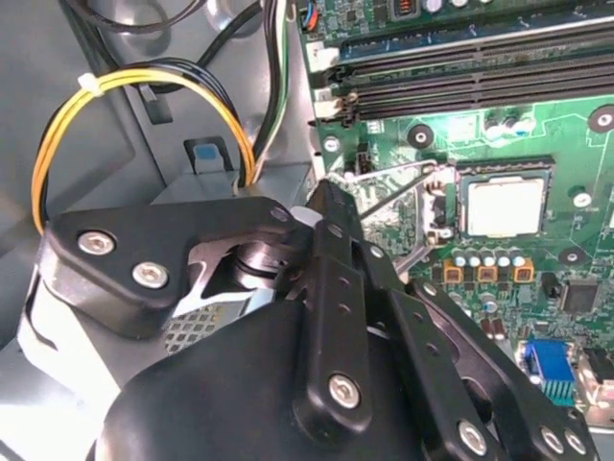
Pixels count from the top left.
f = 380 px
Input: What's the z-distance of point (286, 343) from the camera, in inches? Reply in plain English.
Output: The range from the camera to point (286, 343) is 3.1 in.
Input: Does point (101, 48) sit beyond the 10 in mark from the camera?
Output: No.
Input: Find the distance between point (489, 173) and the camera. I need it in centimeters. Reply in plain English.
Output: The camera is separated from point (489, 173) by 18.1 cm.
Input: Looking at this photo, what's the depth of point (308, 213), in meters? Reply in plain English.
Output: Along the camera's viewing axis, point (308, 213) is 0.133 m out.
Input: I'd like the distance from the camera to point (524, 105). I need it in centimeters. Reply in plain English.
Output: The z-distance from the camera to point (524, 105) is 16.4 cm.
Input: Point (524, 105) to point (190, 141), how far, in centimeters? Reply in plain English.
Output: distance from point (524, 105) to point (190, 141) is roughly 17.3 cm
